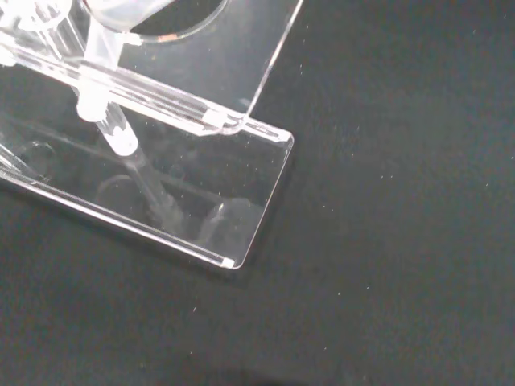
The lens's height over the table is 11.7 in.
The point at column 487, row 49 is 0.0 in above the table.
